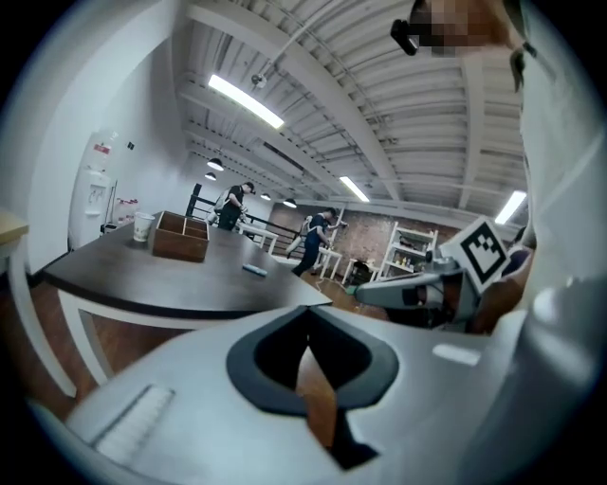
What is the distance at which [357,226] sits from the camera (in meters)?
4.589

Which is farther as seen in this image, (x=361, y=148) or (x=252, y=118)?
(x=252, y=118)

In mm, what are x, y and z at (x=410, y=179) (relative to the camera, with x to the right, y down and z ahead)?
(2440, -1362, 2721)

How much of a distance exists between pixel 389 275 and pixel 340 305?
81.20 inches

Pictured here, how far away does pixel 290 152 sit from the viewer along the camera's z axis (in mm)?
3122

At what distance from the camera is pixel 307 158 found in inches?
135.78

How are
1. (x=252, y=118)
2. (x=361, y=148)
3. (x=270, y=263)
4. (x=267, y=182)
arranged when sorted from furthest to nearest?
(x=267, y=182) → (x=252, y=118) → (x=361, y=148) → (x=270, y=263)

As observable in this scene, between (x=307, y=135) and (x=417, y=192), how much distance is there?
3017 mm

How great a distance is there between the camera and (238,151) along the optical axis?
3902 mm

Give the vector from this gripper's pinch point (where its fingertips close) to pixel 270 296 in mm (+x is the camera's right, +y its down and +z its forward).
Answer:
(-109, 121, 294)

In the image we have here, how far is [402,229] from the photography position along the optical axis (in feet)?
9.928

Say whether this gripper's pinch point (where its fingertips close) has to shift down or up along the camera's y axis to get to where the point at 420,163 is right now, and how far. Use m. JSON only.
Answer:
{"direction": "up", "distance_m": 1.494}

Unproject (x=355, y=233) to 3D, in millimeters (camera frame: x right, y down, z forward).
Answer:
(1677, -158, 4573)

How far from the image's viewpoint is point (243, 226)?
2445 mm

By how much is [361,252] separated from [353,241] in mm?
496

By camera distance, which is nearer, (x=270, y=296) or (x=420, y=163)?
(x=270, y=296)

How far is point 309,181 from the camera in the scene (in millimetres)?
4783

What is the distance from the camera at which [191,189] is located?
4.410 meters

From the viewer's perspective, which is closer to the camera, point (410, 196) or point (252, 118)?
point (252, 118)

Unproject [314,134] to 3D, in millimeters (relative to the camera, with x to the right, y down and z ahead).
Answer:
(202, -2145, 2544)

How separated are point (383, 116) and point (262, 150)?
112.35 inches

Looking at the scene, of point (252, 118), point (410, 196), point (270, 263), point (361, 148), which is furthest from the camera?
point (410, 196)

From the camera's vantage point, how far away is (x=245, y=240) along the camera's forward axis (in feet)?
3.684

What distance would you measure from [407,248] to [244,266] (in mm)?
3423

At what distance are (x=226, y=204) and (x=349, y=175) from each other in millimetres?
3258

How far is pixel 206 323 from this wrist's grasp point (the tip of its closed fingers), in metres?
0.267

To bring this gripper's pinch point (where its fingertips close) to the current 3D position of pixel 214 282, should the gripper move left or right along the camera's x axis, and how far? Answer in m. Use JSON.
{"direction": "left", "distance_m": 0.258}
